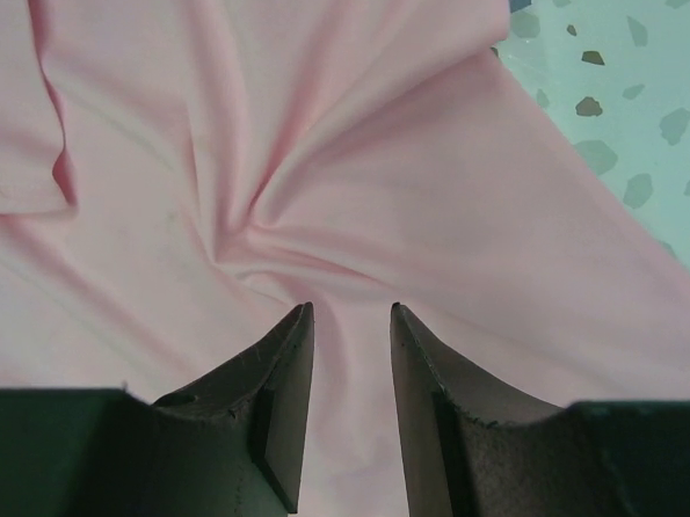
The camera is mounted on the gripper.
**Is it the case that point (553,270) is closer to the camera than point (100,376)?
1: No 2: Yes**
2

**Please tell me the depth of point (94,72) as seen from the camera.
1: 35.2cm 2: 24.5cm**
2

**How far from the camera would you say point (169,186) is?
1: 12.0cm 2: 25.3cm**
2

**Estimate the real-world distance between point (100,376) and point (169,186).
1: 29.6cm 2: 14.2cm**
2

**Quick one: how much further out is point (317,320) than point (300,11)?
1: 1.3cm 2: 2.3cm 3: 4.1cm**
3

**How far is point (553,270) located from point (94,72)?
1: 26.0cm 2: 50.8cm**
1

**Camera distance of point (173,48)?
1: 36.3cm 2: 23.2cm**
2

